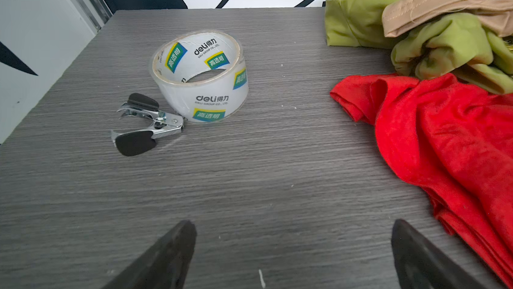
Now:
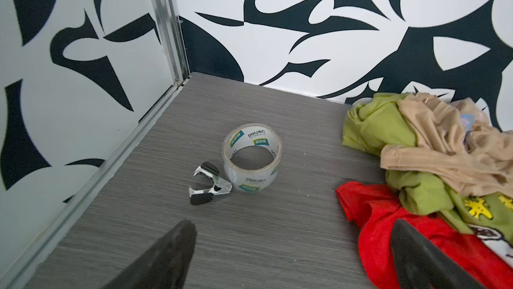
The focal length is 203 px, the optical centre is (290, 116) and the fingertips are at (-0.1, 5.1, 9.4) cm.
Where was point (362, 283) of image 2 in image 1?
[392, 188]
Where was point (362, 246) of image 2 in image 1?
[381, 143]
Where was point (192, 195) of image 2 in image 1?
[117, 138]
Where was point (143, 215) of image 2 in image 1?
[51, 187]
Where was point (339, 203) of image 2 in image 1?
[338, 105]
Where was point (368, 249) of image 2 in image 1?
[390, 143]
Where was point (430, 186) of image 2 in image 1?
[465, 23]
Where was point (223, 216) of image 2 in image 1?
[178, 159]
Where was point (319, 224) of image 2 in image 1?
[317, 135]
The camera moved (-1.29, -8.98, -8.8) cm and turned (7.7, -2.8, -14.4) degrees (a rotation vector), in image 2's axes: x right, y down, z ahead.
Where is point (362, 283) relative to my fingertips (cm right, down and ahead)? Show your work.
Match in image 1: (392, 188)
Lens distortion: small, but non-square pixels can throw off triangulation
Estimated depth ≈ 24.7 cm
Right of the camera ≈ 8.7 cm
Down from the camera ≈ 19.0 cm
From the fingertips = (right, down, depth) - fingertips = (8.7, 19.0, 24.7) - (-0.1, 5.1, 9.4) = (8.8, 13.9, 15.3) cm
Between the fingers? no
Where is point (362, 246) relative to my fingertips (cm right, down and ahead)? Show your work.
Match in image 1: (381, 143)
Lens distortion: small, but non-square pixels can throw off triangulation
Estimated depth ≈ 25.5 cm
Right of the camera ≈ 9.0 cm
Down from the camera ≈ 15.3 cm
From the fingertips = (right, down, depth) - fingertips = (9.0, 15.3, 25.5) - (-0.1, 5.1, 9.4) = (9.1, 10.2, 16.1) cm
Between the fingers? no
